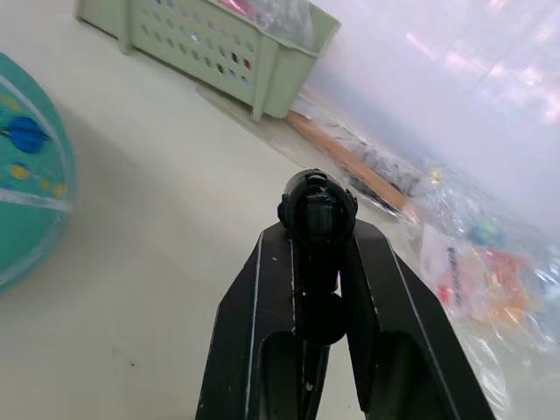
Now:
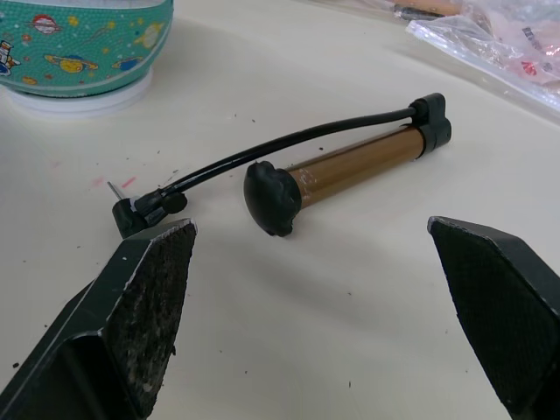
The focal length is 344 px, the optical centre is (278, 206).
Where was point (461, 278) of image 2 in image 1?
on the gripper
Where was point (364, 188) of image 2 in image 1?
out of view
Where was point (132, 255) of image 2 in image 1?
on the gripper
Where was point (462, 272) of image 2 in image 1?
on the gripper
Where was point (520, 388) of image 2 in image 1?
on the gripper
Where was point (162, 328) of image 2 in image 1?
on the gripper
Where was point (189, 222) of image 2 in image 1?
on the gripper
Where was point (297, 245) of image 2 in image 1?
out of view
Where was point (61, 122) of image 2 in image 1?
out of view
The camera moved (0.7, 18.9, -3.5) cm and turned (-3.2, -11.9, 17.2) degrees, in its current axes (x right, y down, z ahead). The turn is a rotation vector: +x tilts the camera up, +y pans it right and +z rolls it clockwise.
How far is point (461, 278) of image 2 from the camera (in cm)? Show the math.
In image 1: it moves with the camera, so can't triangulate
Depth by eye: about 8.5 cm
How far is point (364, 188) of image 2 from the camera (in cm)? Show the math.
In image 1: out of view, so can't triangulate
Depth by eye: about 25.9 cm
